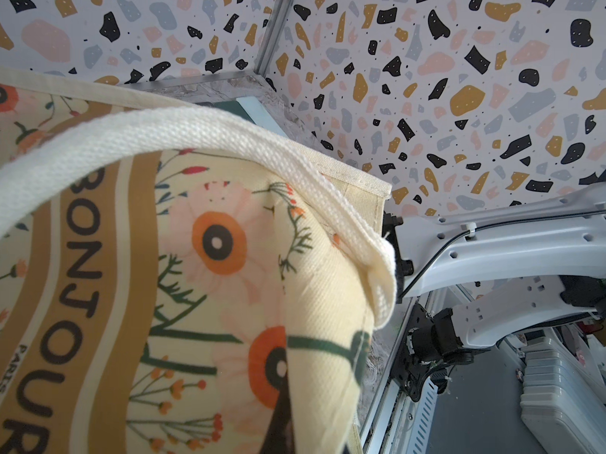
Where along the depth axis is pixel (x=515, y=159), counting from the camera?
A) 51.0 inches
B) 23.5 inches
B
Where along the depth axis is pixel (x=520, y=91), counting from the camera?
A) 29.9 inches
B) 42.0 inches
C) 21.3 inches
C
Where along the depth axis is pixel (x=564, y=406), counting from the camera?
A) 7.0 inches
B) 10.4 inches
C) 15.6 inches
D) 23.3 inches
D
Where along the depth axis is pixel (x=299, y=413), counting from the camera?
A) 2.5 inches
B) 1.3 inches
A
Where along the depth axis is pixel (x=499, y=202), counting from the camera?
A) 17.8 inches
B) 25.6 inches
B
Where along the depth axis is pixel (x=263, y=89), counting from the camera?
A) 29.4 inches
B) 19.2 inches
A
If I drew a straight line from pixel (x=263, y=89) to pixel (x=520, y=91), how long would it be?
A) 73.0 inches
B) 50.7 inches
C) 35.2 inches
D) 24.5 inches
D
Give me the range from the camera to pixel (x=375, y=428).
A) 23.7 inches
B) 16.5 inches
B
